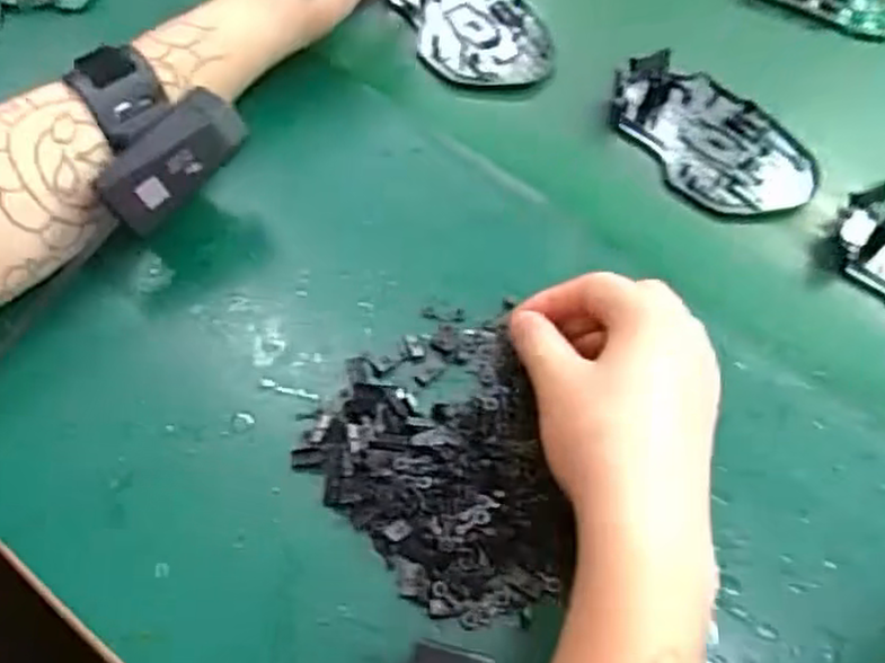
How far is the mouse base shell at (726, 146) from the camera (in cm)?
42.0
